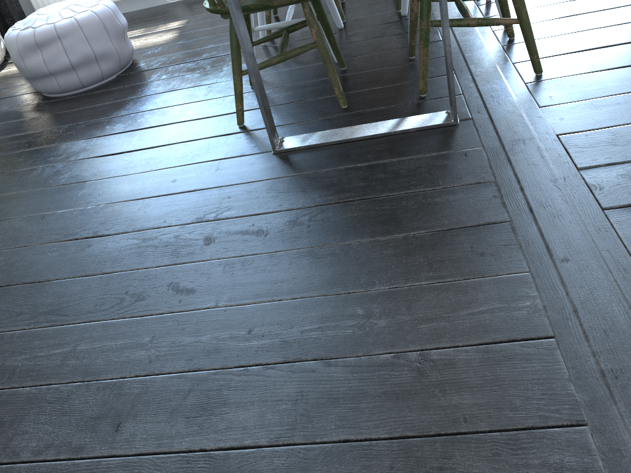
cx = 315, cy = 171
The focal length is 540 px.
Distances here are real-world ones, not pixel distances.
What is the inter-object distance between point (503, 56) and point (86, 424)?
1.79m

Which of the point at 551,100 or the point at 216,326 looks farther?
the point at 551,100

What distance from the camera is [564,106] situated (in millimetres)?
1676

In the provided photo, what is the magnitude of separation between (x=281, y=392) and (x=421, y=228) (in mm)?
534

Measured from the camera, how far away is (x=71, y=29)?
8.68 ft

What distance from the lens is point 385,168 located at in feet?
5.29

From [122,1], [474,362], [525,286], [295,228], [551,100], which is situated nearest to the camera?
[474,362]

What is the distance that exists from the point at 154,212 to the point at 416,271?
2.84ft

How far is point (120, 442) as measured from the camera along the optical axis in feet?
3.42

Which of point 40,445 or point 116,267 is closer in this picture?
point 40,445

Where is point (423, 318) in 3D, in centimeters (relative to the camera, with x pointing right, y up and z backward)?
(22, -30, -113)

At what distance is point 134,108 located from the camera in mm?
2455

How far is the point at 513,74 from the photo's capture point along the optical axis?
192 cm

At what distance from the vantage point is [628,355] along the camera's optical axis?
37.6 inches

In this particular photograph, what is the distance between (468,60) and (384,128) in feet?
1.80

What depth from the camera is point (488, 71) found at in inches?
77.6

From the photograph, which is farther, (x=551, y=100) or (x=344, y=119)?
(x=344, y=119)

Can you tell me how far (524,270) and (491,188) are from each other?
0.31 m

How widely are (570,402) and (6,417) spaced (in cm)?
112

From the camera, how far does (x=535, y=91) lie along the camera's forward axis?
70.6 inches

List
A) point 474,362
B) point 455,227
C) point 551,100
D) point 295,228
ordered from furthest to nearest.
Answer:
1. point 551,100
2. point 295,228
3. point 455,227
4. point 474,362

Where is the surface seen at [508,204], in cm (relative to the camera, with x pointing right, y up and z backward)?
(48, -8, -136)

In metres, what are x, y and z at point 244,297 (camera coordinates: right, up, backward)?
(-0.17, -0.30, -1.30)
